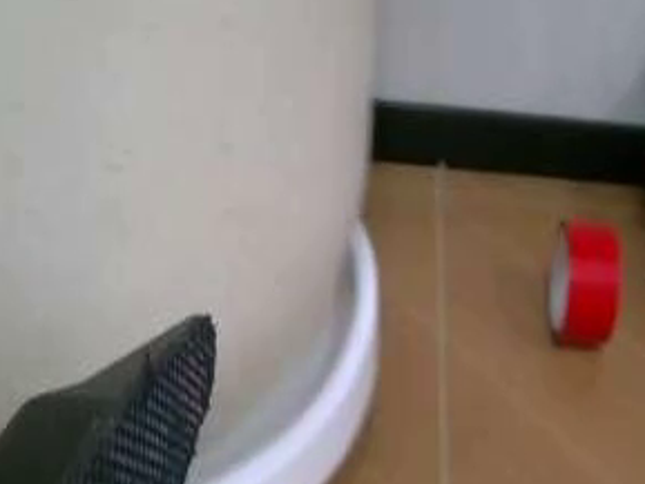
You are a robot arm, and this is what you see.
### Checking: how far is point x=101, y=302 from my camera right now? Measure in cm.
37 cm

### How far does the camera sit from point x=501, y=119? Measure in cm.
87 cm

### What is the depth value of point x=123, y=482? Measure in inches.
4 in

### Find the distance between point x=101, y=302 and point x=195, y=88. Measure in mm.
93 mm

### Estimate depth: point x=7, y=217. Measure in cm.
34 cm

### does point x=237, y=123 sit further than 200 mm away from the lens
yes

